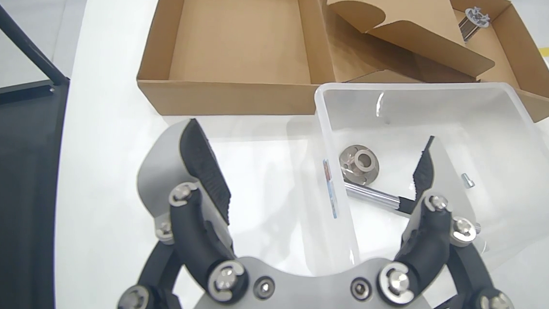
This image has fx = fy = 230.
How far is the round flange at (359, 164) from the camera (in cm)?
30.0
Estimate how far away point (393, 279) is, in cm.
6.0
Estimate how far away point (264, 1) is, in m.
0.427
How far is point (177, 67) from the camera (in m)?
0.336
